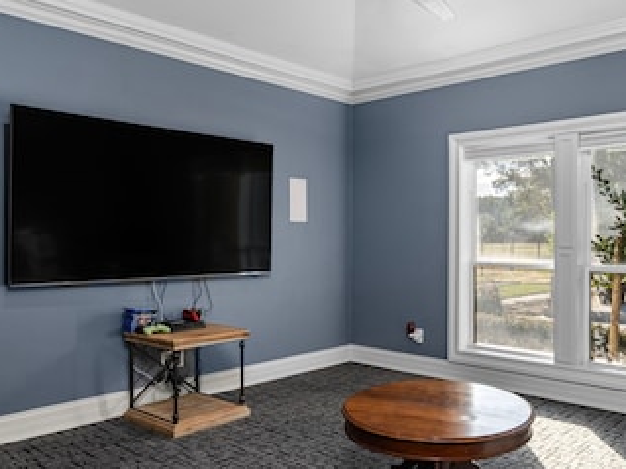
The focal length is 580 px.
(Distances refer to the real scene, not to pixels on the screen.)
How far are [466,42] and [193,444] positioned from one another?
355 cm

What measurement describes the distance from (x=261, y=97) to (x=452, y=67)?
1.66 metres

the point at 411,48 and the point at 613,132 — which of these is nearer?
the point at 613,132

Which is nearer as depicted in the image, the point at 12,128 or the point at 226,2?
the point at 12,128

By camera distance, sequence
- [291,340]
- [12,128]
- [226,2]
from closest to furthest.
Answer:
[12,128]
[226,2]
[291,340]

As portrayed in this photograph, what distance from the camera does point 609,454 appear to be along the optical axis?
310 cm

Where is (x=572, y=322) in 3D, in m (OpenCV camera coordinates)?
(1.97, 0.67, 4.15)

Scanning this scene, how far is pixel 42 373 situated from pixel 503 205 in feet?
11.8

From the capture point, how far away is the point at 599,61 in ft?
13.2

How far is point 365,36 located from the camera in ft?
16.5

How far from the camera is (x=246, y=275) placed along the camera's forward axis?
16.3ft

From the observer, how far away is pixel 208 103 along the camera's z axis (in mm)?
4832

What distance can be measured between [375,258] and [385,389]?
257cm

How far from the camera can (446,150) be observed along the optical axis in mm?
4995

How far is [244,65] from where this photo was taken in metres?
5.00

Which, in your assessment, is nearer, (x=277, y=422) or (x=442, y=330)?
(x=277, y=422)

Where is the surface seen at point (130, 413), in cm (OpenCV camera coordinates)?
(-120, 122, 416)

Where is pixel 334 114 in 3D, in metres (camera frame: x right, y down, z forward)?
(0.24, -1.16, 5.72)

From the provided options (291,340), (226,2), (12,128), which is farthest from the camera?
(291,340)

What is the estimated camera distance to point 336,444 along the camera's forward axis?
3.50m

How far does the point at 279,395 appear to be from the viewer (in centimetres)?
461

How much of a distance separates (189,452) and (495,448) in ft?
6.28

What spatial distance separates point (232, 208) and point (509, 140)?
2.30 meters
